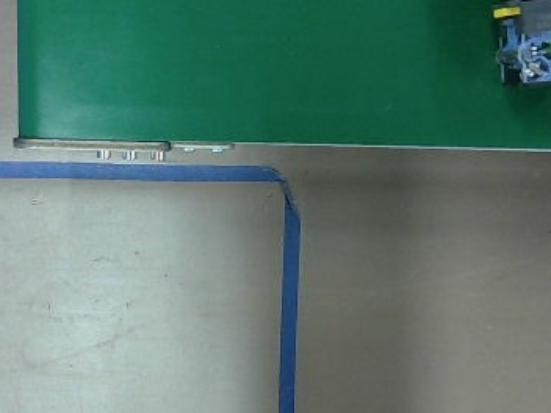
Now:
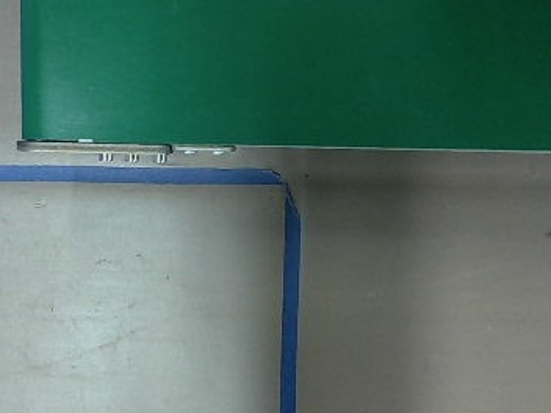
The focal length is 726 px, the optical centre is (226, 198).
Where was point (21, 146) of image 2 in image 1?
[17, 142]
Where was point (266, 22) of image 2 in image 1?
[266, 18]
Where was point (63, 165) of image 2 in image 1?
[60, 161]
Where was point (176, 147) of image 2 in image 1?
[174, 145]
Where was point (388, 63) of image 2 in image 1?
[390, 60]
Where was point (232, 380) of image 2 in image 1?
[230, 379]
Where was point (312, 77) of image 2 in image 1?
[312, 74]
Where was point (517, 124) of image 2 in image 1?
[519, 122]
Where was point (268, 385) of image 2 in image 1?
[267, 384]
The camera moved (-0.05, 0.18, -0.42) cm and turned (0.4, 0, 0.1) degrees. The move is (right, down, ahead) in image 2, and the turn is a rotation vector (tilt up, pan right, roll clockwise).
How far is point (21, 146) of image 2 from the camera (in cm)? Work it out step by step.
Same point in image 1: (17, 142)
Lens distortion: small
Without the rotation = (17, 142) rotated by (-0.4, 0, -0.1) degrees = (17, 147)
Disparity in x = 17 - 21 = -4 px, too small to triangulate
Depth by eye ≈ 37.9 cm
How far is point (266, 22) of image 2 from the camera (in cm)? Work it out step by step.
Same point in image 1: (266, 18)
Lens distortion: small
Without the rotation = (266, 18) rotated by (-0.4, 0, -0.1) degrees = (266, 23)
Disparity in y = 23 - 22 = 1 px, too small to triangulate
Depth by eye ≈ 37.3 cm
